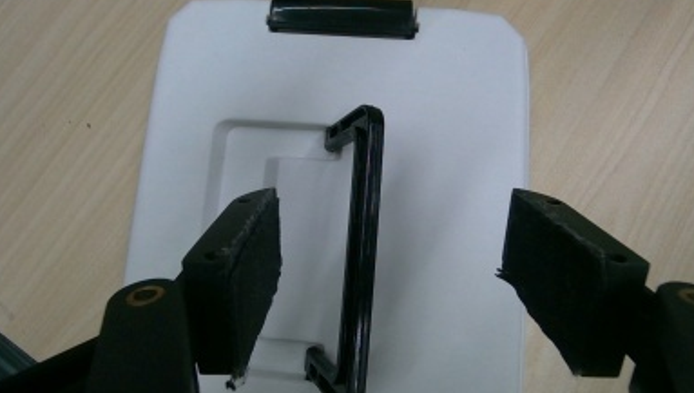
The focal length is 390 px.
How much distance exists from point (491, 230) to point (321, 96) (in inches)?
3.82

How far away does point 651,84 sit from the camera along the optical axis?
0.645 ft

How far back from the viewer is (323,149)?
0.587 ft

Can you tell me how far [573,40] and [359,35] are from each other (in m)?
0.116

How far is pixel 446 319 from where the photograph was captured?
0.167 metres

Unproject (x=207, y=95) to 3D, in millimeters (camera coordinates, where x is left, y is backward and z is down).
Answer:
(65, -184, -47)

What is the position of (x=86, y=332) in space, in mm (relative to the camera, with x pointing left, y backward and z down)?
(131, -201, 68)

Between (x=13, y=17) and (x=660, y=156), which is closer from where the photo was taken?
(x=660, y=156)

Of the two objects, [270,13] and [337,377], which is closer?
[337,377]

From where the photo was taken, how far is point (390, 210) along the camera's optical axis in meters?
0.174

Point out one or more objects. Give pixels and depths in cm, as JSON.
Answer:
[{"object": "black end clip", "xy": [341, 15], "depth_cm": 18.0}, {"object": "black handle", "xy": [365, 245], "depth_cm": 12.9}]

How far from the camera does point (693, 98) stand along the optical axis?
0.638 ft

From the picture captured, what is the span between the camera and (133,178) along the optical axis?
20.9cm

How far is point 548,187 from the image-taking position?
19.4 cm

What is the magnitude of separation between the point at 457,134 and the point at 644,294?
11.8 centimetres

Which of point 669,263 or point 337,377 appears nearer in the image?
point 337,377

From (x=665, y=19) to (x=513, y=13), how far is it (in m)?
0.080

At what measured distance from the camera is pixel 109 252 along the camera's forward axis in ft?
0.673
